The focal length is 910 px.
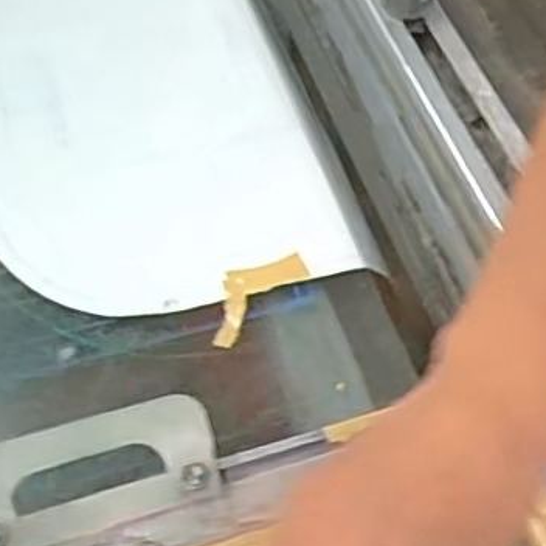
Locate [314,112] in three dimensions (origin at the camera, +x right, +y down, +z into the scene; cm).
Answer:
(2.9, -11.3, 63.4)

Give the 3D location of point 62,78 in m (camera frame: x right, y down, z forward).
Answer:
(-0.146, -0.136, 0.639)

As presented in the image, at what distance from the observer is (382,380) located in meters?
0.519

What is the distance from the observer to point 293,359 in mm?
527

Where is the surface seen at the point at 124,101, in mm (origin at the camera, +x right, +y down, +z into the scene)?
(-102, -119, 633)

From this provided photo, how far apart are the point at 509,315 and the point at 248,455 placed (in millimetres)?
179

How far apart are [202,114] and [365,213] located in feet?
0.443

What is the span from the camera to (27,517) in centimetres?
43.5

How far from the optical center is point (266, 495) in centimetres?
44.9

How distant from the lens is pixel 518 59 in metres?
1.654

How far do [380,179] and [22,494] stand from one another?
0.305 meters

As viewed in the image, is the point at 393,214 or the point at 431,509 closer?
the point at 431,509

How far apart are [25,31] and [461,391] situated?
0.459m

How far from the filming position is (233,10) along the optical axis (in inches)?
27.16

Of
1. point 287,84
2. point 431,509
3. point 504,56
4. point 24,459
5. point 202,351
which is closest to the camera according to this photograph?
point 431,509

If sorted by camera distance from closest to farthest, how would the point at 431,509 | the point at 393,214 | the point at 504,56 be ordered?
the point at 431,509 → the point at 393,214 → the point at 504,56

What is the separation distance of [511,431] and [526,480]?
0.017m

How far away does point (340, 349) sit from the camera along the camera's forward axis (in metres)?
0.531

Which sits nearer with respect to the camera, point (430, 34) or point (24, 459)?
point (24, 459)

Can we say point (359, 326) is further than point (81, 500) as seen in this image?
Yes

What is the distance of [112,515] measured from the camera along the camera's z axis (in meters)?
0.441

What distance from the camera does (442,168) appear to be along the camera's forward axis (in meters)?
0.598

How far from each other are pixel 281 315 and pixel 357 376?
58 millimetres
